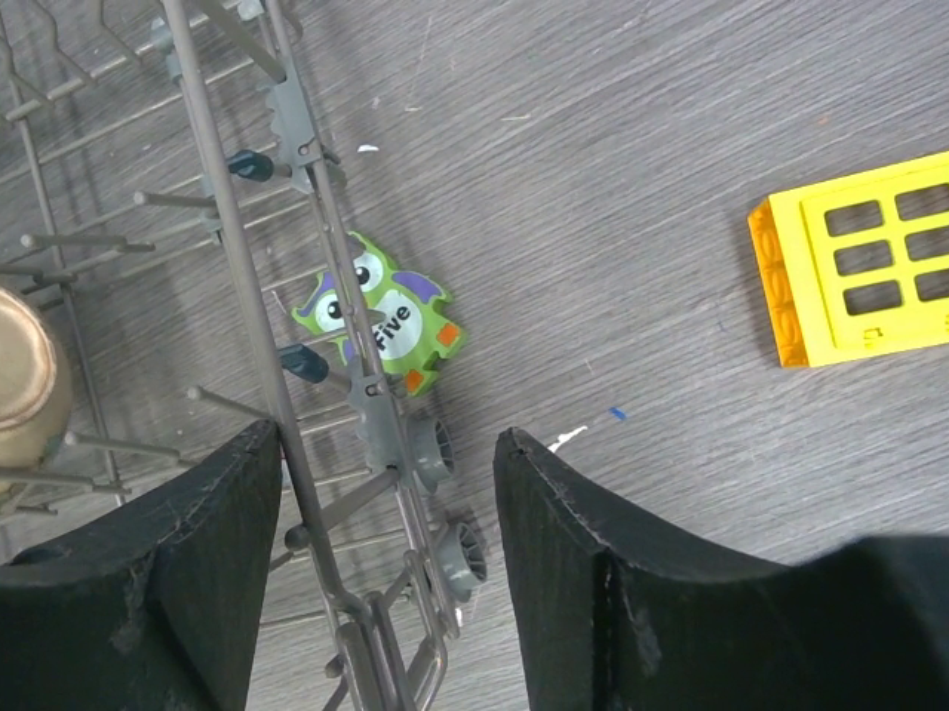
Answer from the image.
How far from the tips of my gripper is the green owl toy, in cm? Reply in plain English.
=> Distance from the fingertips to the green owl toy: 13.0 centimeters.
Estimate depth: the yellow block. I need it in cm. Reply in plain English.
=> The distance from the camera to the yellow block is 21.6 centimeters.
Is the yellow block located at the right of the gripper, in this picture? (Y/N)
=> Y
